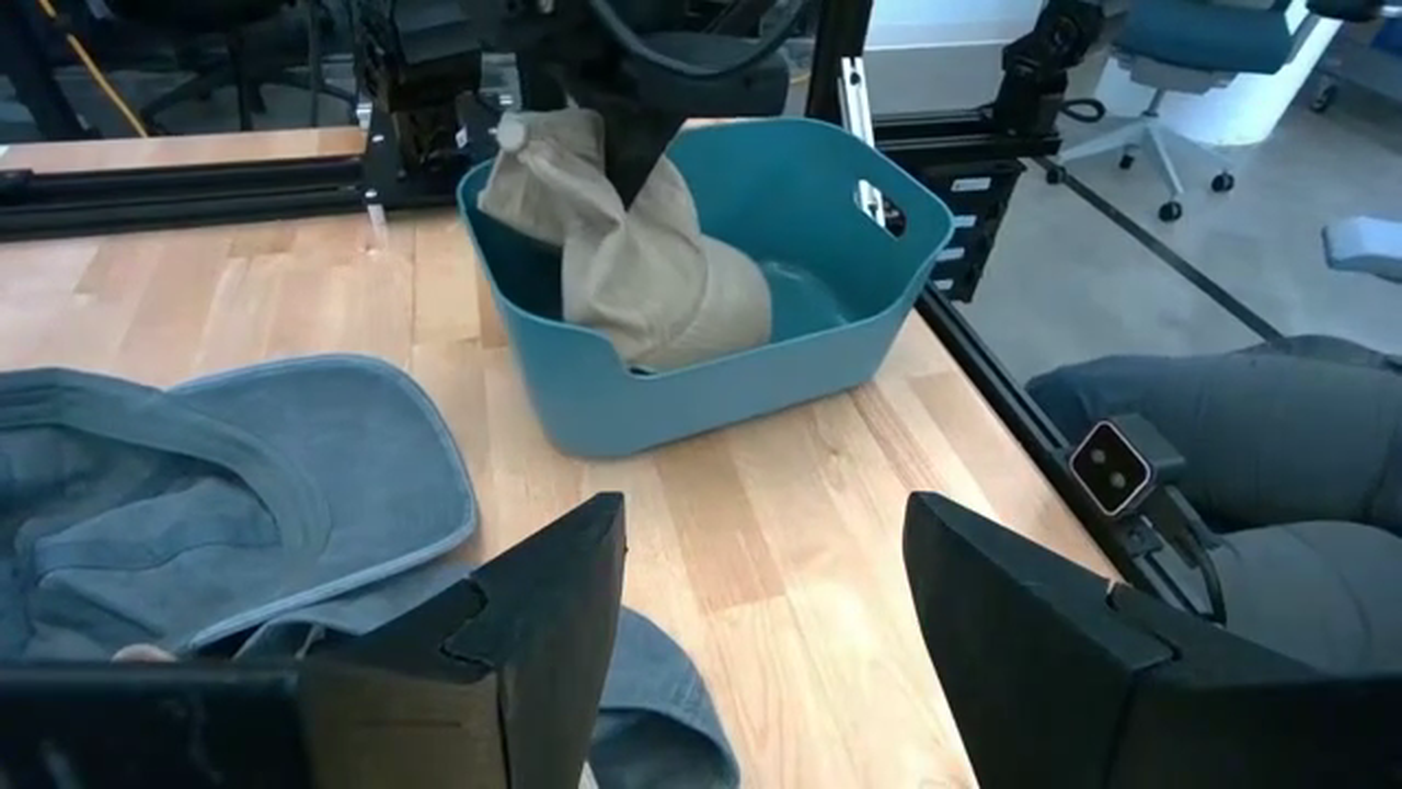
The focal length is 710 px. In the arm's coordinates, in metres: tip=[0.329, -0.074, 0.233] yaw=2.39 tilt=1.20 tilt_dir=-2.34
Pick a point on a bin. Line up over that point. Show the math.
Bin: at (669, 404)
Going straight down, the gripper lands: below the image
Error right in the image ≈ -0.024 m
Error up in the image ≈ 0.243 m
Image right, in the arm's axes = (cos(yaw), sin(yaw)) = (cos(2.39), sin(2.39)) = (-0.731, 0.683)
Image up, in the arm's axes = (-sin(yaw), cos(yaw)) = (-0.683, -0.731)
Move = error right * image right + error up * image up = -0.024 * (-0.731, 0.683) + 0.243 * (-0.683, -0.731) = (-0.148, -0.194) m
Goal = tip + move = (0.329, -0.074) + (-0.148, -0.194) = (0.181, -0.268) m
Distance to move = sqrt((-0.148)^2 + (-0.194)^2) = 0.244 m
Lined up already (within 0.02 m)? 0.244 >= 0.02, so no
